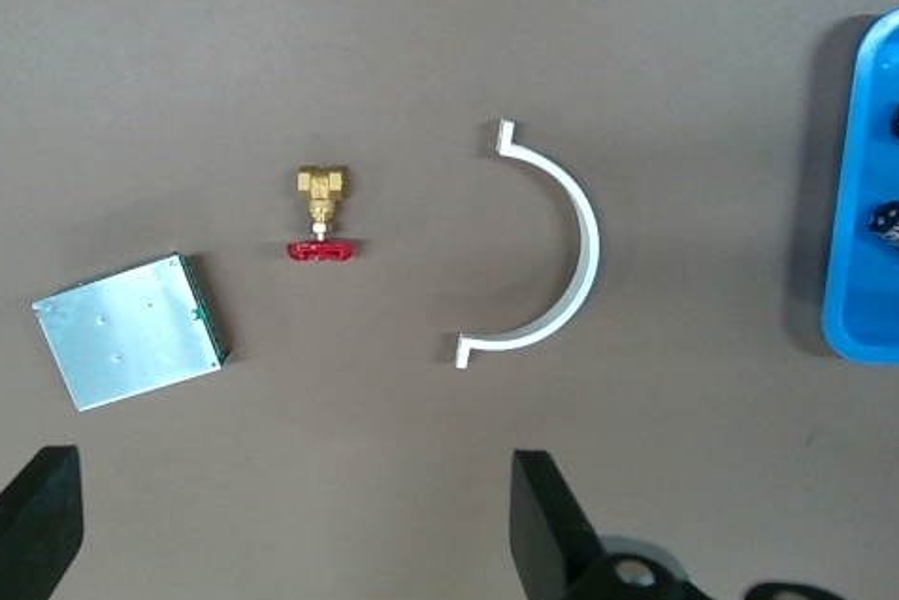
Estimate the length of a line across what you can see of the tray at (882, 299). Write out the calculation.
Physical size ≈ 25.5 cm
Opposite edges: (881, 19), (881, 363)
Size in the image = 363 - 19 = 344 px
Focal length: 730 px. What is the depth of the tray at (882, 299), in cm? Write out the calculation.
Distance from the camera = focal length × physical size / size in the image = 730 × 25.5 / 344 = 54.1 cm
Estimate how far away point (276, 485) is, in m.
0.637
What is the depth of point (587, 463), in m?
0.614
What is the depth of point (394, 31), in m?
0.562
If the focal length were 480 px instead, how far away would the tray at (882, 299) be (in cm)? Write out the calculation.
Distance from the camera = focal length × physical size / size in the image = 480 × 25.5 / 344 = 35.6 cm
